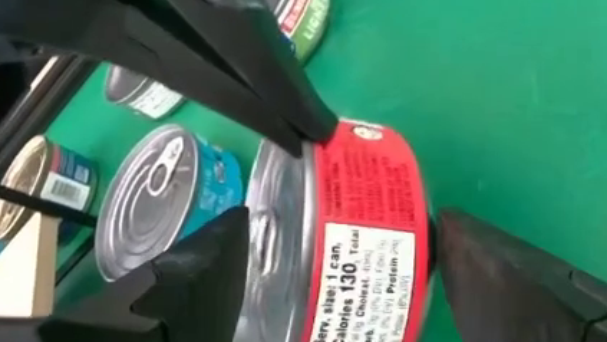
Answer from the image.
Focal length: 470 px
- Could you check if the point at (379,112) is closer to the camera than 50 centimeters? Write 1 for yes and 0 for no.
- 1
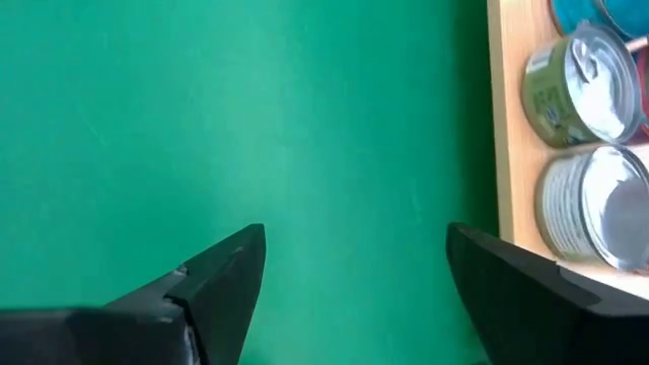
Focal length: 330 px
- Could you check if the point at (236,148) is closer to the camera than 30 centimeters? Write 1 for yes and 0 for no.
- 1
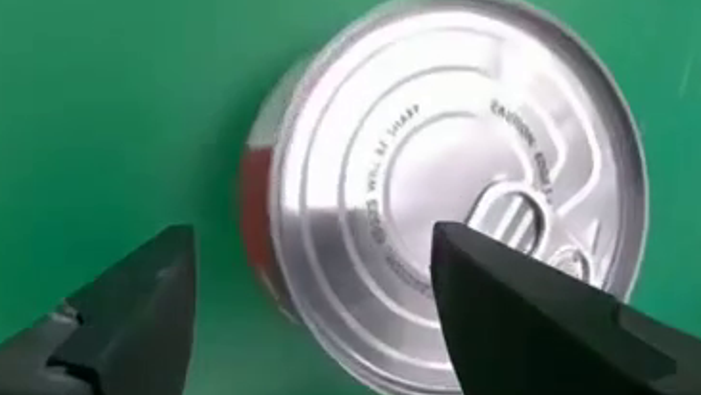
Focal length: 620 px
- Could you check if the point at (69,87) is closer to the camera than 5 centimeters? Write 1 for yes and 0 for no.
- 0
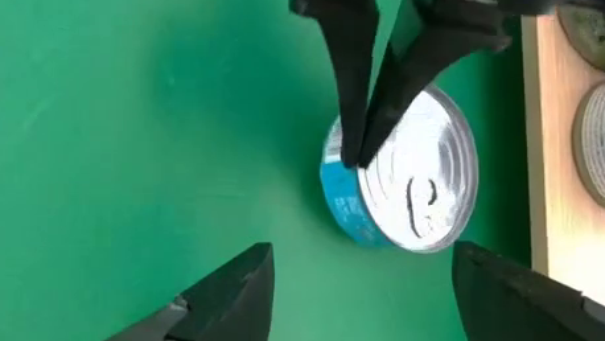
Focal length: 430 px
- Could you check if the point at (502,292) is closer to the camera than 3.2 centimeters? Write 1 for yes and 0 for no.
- 0
